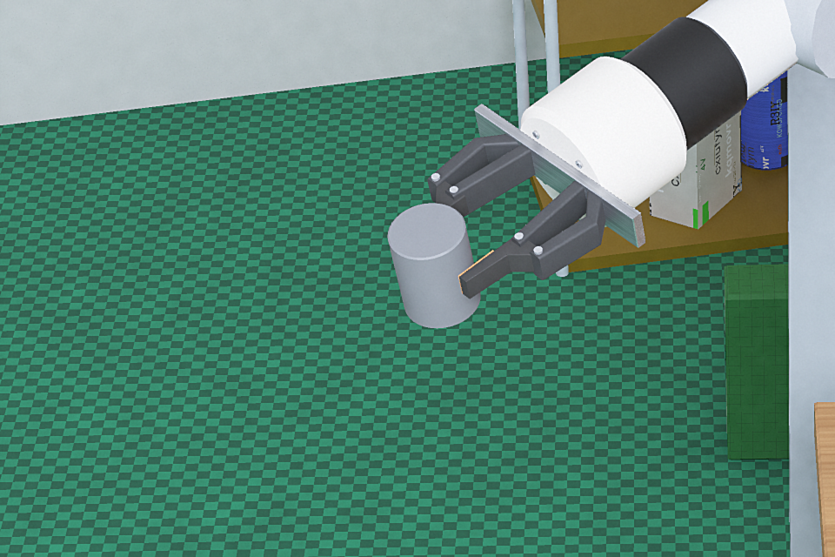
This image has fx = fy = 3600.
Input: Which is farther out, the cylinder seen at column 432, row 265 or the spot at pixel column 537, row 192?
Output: The spot at pixel column 537, row 192
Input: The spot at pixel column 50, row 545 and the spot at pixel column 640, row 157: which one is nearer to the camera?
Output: The spot at pixel column 640, row 157
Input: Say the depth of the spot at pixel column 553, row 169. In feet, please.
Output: 6.2 ft
